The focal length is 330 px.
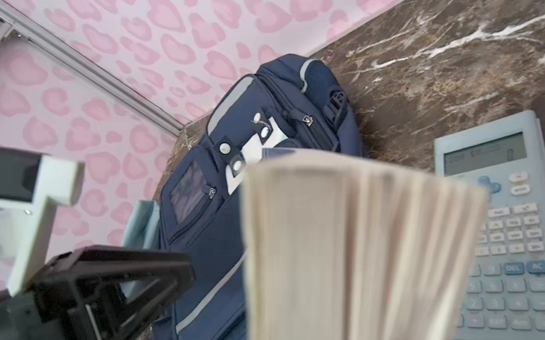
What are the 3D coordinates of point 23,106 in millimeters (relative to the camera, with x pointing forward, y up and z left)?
(764, 122, 516)

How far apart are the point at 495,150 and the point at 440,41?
17.0cm

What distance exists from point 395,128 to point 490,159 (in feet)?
0.395

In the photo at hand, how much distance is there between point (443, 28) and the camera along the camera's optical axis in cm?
36.9

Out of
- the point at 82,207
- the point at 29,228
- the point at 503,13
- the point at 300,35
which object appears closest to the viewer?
the point at 29,228

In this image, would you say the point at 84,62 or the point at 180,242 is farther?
the point at 84,62

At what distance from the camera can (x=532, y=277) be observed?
187 mm

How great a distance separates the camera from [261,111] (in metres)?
0.467

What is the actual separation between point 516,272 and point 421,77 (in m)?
0.230

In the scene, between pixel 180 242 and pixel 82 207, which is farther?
pixel 82 207

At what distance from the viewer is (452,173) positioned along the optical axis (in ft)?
0.852

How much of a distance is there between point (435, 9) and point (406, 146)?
0.186 meters

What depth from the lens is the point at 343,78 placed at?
1.542ft

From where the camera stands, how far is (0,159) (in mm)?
226

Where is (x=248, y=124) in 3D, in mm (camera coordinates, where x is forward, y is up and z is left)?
(483, 60, 31)

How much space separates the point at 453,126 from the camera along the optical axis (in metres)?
0.299

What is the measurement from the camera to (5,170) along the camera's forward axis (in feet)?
0.739

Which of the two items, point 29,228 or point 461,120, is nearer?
point 29,228

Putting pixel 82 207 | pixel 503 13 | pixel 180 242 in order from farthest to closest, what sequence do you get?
1. pixel 82 207
2. pixel 180 242
3. pixel 503 13

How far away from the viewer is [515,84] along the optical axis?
0.272 metres

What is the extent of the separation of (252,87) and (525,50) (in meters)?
0.349

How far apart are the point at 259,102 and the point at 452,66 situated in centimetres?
25.7

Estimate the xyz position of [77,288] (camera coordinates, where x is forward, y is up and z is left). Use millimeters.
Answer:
(220, -71, 122)
